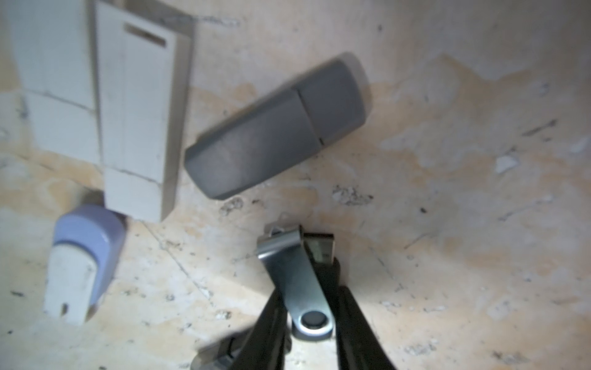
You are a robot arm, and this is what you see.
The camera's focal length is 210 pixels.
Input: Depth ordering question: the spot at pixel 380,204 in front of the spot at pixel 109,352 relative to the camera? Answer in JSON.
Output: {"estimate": true}
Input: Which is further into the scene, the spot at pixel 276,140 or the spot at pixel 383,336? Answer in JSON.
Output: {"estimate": "spot at pixel 383,336"}
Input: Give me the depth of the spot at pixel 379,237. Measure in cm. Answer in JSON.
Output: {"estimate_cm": 8.0}
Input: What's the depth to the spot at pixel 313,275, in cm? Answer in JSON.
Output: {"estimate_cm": 7.5}
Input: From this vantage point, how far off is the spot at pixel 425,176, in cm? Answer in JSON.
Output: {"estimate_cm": 7.1}
